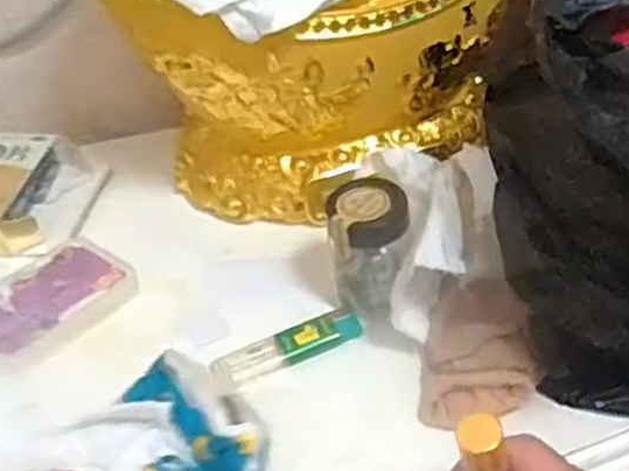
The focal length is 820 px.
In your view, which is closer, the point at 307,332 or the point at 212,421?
the point at 212,421

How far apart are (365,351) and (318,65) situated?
0.171 m

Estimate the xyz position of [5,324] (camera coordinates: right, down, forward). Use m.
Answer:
(-0.167, 0.050, 0.513)

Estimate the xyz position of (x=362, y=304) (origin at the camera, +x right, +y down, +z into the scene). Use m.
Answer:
(0.031, 0.042, 0.495)

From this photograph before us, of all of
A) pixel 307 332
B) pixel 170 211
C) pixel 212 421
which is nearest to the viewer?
pixel 212 421

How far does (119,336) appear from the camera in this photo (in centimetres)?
50.4

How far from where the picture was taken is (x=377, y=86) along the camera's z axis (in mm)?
523

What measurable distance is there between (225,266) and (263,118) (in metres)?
0.098

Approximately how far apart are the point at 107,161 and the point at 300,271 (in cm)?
19.2

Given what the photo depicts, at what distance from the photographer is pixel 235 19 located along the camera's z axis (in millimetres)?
461

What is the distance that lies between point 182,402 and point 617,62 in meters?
0.255

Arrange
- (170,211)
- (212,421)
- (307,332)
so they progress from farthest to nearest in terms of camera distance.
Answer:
(170,211) → (307,332) → (212,421)

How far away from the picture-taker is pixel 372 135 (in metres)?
0.570

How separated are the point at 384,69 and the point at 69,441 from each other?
0.268 meters

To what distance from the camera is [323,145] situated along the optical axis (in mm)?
560

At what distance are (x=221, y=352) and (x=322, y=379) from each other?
0.063 m

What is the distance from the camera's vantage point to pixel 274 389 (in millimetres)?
467

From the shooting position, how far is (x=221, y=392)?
414mm

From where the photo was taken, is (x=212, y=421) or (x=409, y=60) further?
(x=409, y=60)

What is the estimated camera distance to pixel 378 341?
1.586 ft

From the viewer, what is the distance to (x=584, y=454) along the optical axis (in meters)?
0.422

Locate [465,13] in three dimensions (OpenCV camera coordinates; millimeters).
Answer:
(96, -141, 508)
